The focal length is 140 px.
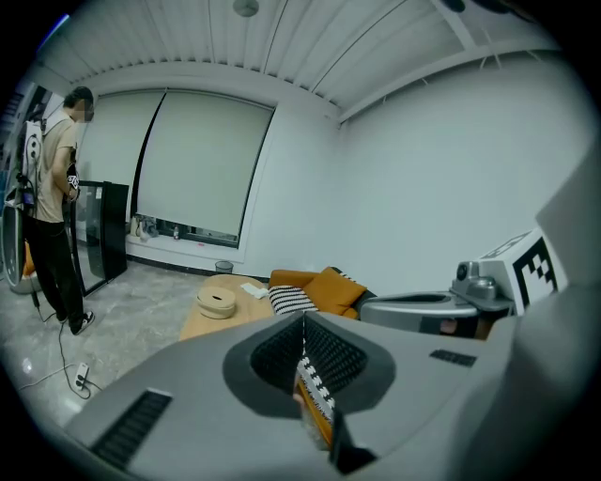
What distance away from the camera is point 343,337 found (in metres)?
0.067

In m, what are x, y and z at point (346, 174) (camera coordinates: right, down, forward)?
(0.593, -0.860, 1.673)

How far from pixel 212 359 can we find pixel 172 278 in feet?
6.964

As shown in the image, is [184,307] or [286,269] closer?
[184,307]

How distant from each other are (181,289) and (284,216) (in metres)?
1.564

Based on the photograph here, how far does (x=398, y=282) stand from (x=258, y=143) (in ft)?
7.524

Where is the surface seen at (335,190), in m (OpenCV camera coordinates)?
(0.475, -0.693, 1.834)

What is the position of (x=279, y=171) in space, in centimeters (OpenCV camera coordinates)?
(-28.6, -93.4, 177.3)

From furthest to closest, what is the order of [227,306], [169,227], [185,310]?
1. [169,227]
2. [185,310]
3. [227,306]

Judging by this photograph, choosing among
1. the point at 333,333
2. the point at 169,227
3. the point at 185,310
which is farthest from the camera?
the point at 169,227

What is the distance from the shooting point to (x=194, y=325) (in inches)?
21.42

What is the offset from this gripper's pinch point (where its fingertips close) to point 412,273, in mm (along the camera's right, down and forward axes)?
(818, 189, 764)

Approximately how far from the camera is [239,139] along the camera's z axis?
63.79 inches

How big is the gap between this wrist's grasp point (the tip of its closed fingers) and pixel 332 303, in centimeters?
104.2

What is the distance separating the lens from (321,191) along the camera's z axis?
1971 millimetres

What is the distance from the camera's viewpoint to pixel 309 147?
5.938 ft

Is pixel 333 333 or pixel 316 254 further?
pixel 316 254

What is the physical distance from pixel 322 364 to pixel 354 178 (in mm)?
1808

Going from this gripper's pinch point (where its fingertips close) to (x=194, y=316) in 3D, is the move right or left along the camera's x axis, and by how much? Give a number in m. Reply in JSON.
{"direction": "left", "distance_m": 0.571}

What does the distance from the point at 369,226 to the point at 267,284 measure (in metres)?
1.576

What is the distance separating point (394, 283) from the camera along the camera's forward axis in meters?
0.981

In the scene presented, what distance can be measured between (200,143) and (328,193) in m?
1.940

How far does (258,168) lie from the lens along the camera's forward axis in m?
1.694

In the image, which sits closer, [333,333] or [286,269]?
[333,333]

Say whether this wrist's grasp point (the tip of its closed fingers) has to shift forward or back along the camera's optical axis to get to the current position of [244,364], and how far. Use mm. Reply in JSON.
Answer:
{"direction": "back", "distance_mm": 64}

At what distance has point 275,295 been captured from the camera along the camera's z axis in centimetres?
119.1

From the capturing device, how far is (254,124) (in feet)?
5.337
